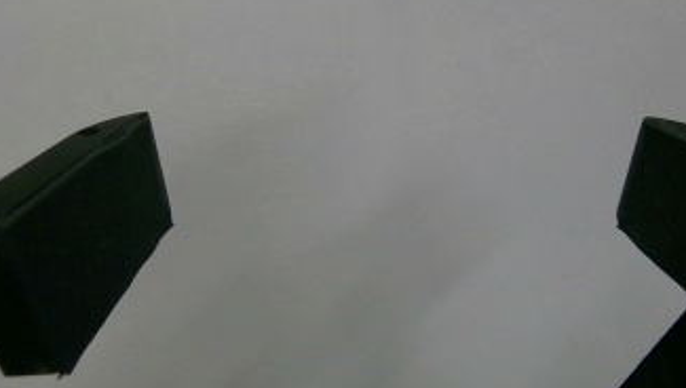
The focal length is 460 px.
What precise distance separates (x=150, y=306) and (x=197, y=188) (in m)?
0.049

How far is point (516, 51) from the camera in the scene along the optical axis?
239mm

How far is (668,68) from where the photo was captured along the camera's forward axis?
0.239m

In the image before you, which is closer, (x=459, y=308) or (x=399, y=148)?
(x=459, y=308)

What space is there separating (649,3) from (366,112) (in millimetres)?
200

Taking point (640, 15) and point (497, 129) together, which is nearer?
point (497, 129)

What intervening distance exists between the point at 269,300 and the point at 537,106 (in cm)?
15.7

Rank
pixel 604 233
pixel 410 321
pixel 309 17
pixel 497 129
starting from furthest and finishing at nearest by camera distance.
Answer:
pixel 309 17 > pixel 497 129 > pixel 604 233 > pixel 410 321

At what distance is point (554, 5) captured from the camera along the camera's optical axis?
0.849ft

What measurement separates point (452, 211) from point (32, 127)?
181mm

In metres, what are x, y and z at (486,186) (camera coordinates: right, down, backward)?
(0.063, -0.003, -0.199)

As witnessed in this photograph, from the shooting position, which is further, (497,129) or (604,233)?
(497,129)

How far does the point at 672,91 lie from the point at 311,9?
0.198 meters

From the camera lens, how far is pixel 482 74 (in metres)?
0.230

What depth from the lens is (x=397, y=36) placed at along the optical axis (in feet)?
0.784

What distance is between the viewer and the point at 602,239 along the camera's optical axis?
0.622 ft

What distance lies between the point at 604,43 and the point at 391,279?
187mm

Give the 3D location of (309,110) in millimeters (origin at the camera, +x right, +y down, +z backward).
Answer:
(-15, -39, -213)

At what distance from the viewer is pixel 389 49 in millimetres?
234

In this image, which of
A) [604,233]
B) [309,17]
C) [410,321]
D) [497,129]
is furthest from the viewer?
[309,17]

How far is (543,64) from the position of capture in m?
0.236

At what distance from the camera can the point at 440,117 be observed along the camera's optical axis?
21.6 centimetres

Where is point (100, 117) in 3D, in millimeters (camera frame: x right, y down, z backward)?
(-105, -34, -203)
